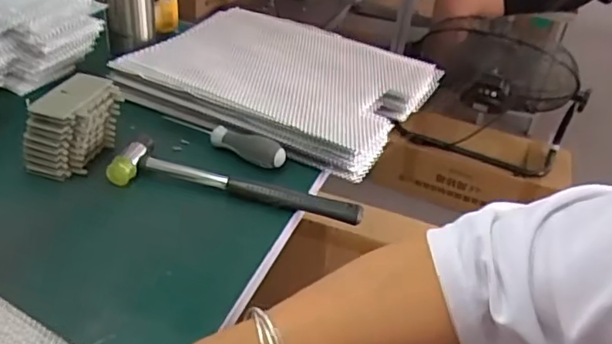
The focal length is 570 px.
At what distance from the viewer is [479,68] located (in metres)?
1.640

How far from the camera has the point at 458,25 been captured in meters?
1.597

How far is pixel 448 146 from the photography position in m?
1.774

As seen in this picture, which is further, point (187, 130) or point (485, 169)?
point (485, 169)

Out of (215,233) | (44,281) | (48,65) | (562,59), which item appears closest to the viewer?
(44,281)

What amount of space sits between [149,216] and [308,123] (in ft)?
0.794

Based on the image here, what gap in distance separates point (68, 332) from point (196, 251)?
0.128 metres

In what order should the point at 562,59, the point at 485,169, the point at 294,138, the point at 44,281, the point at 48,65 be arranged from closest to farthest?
the point at 44,281, the point at 294,138, the point at 48,65, the point at 562,59, the point at 485,169

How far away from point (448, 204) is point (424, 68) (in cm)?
110.3

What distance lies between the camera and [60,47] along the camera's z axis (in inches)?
25.89

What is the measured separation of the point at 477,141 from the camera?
5.878ft

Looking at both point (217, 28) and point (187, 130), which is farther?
point (217, 28)

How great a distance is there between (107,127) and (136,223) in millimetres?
128

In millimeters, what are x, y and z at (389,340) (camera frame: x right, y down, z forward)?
(46, 94, 318)

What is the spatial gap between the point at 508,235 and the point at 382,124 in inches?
12.60

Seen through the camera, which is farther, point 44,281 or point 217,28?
point 217,28

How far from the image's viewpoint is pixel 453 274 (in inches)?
12.86

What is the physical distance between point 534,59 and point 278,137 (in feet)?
4.010

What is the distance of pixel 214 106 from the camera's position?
63.1 cm

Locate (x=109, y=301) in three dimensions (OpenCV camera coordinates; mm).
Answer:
(-151, 99, 434)

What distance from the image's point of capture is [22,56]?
2.119ft

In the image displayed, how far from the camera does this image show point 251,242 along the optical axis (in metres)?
0.515

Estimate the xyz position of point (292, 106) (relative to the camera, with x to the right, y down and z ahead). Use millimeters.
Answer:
(-17, -80, 695)
